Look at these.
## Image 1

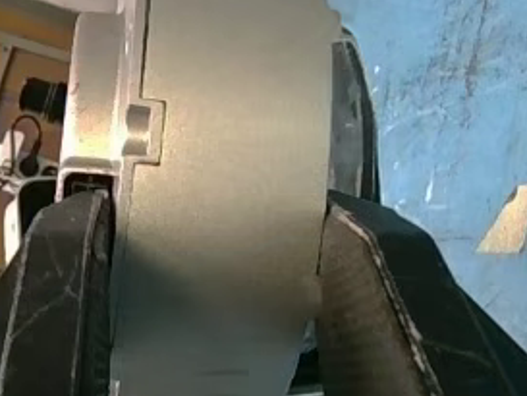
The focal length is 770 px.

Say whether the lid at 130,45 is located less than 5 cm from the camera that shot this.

Nope

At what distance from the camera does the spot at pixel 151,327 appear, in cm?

9.3

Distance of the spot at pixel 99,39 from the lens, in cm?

10.8

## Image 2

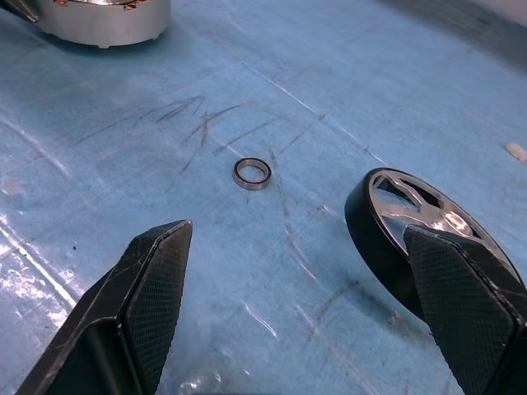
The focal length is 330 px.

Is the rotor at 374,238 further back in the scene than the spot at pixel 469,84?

Nope

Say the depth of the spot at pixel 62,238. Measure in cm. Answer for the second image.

13.0

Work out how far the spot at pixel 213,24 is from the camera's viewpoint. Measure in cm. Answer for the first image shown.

9.3

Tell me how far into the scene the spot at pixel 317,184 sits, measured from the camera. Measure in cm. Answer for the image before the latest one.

9.2

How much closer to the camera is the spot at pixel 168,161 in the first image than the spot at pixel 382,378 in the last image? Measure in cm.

3.4

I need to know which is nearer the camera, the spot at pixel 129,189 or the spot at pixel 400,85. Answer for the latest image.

spot at pixel 129,189

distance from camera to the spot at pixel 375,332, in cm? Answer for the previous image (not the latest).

7.7

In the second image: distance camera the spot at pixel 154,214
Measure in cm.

14.5

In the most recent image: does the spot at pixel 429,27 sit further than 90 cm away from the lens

Nope

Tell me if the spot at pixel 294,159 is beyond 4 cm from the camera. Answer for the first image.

Yep

